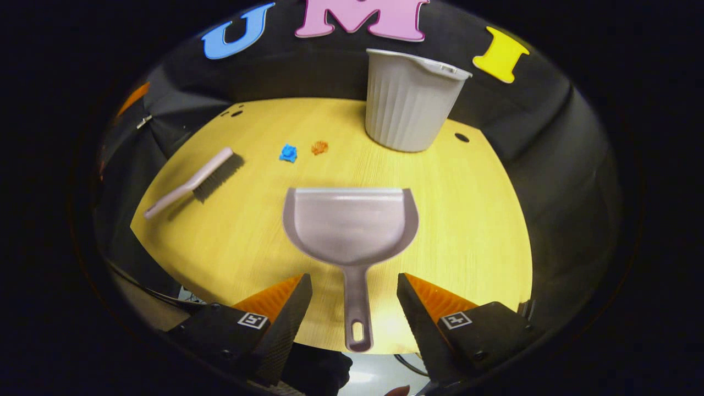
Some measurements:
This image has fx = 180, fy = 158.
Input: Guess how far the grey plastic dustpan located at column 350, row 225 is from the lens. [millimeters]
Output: 286 mm
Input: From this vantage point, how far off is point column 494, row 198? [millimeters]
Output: 326 mm
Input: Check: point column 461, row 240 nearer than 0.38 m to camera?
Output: yes
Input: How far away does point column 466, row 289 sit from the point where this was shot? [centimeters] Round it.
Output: 21 cm
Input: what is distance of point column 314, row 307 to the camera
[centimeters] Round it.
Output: 21 cm
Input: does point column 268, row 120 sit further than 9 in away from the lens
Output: yes
